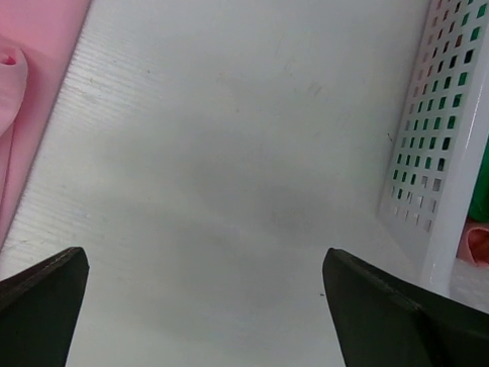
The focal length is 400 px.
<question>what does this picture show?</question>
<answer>a pale tabletop seen from a gripper's camera, with a white perforated basket on the right and some pink cloth-like material on the left.</answer>
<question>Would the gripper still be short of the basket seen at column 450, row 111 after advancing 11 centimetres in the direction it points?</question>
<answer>No.</answer>
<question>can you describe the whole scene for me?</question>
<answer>two dark gripper fingers reach in from the bottom of the view over a mostly empty, light grey surface. on the right is part of a white basket with small square holes, with something green and something reddish showing inside it. along the left edge there's some pink material that looks like fabric.</answer>
